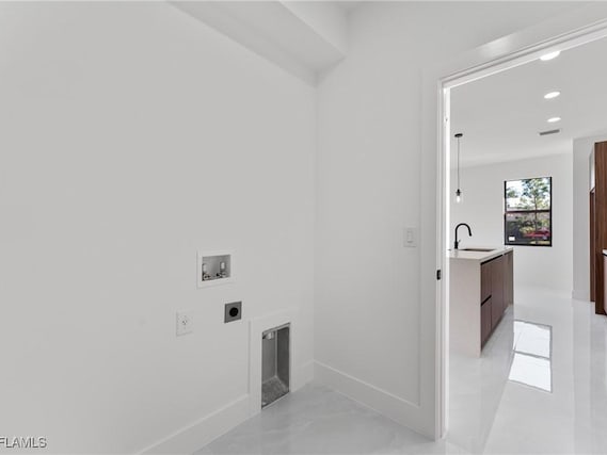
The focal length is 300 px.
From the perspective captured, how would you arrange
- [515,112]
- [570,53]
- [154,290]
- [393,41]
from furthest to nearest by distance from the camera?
[515,112], [570,53], [393,41], [154,290]

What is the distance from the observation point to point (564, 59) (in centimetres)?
237

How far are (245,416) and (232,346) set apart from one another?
0.44 metres

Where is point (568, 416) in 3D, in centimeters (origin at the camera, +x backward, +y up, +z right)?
(-180, -116, 162)

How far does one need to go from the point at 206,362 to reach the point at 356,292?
1.02 m

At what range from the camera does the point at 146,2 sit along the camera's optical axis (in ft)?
4.84

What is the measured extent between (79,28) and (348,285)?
1932mm

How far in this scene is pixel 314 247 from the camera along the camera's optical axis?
2.34 m

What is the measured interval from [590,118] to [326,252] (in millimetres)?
4042

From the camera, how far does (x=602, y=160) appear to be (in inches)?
154

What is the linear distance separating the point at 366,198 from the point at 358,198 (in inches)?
2.5

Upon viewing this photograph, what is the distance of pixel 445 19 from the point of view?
5.35ft

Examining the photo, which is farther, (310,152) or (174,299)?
(310,152)

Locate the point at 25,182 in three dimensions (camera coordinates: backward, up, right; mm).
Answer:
(-1157, 165, -1027)

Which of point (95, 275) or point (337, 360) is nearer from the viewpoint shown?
point (95, 275)

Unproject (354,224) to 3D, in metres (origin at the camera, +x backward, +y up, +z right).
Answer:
(-2.07, 0.02, 0.35)

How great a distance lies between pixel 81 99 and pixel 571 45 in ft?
6.91

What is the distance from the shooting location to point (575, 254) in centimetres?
473

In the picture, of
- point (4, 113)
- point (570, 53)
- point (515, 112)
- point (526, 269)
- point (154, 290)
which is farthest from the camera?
point (526, 269)

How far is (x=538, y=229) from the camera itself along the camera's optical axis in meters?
5.74

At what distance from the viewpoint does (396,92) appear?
1842 millimetres

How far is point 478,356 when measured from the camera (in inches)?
105

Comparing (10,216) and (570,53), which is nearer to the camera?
(10,216)
